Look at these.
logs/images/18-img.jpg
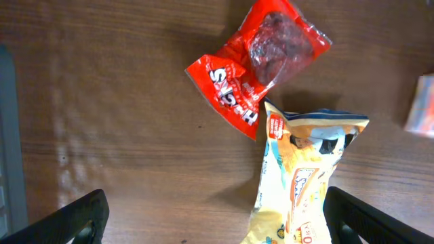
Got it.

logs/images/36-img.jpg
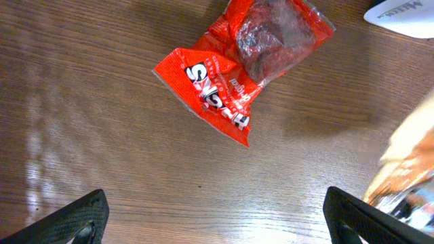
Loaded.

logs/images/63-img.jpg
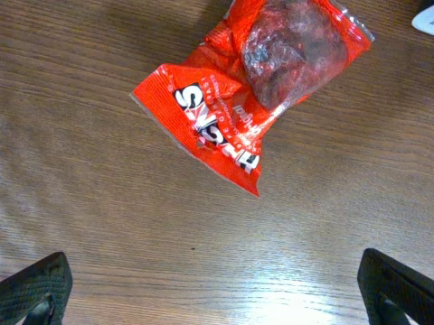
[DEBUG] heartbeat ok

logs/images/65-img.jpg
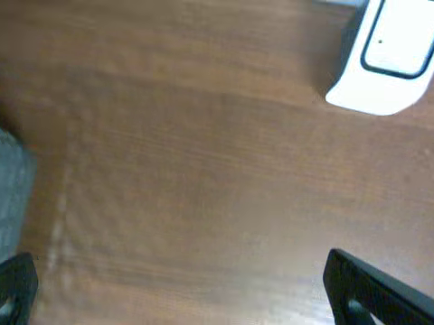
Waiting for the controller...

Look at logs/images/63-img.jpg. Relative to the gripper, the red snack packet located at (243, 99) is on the right.
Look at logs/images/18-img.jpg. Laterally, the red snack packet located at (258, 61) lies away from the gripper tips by 46 mm to the right.
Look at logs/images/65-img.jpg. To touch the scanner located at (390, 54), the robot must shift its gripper 225 mm to the right, 40 mm up and 266 mm forward.
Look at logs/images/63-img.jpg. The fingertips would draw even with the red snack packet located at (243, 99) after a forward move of 133 mm.
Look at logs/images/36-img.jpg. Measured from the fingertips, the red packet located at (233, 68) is 141 mm away.
